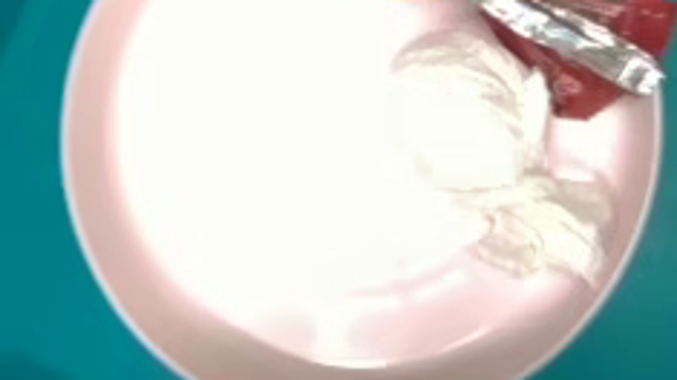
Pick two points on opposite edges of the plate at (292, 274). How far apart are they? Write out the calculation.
Physical size ≈ 18.1 cm
Edges: (82, 35), (575, 333)
Size in the image = sqrt((575 - 82)^2 + (333 - 35)^2) = 576 px
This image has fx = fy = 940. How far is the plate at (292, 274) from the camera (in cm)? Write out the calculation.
Distance from the camera = focal length * physical size / size in the image = 940 * 18.1 / 576 = 29.5 cm
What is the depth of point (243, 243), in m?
0.30
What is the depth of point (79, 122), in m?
0.30
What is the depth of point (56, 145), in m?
0.32
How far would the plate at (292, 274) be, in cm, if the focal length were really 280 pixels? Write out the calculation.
Distance from the camera = focal length * physical size / size in the image = 280 * 18.1 / 576 = 8.8 cm
